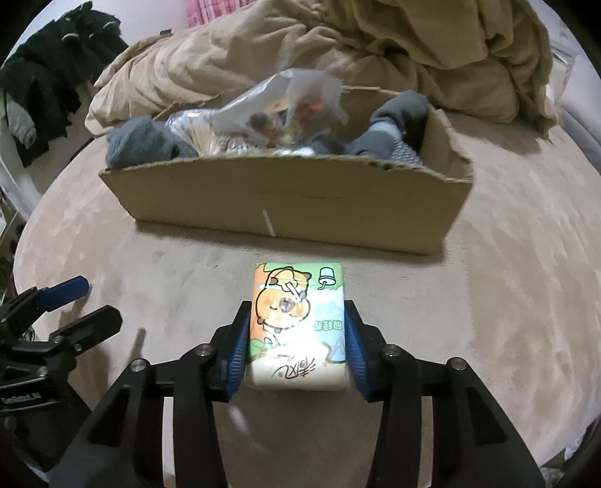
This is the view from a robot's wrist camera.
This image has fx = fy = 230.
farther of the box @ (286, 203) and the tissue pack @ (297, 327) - the box
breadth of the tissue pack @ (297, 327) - 0.04 meters
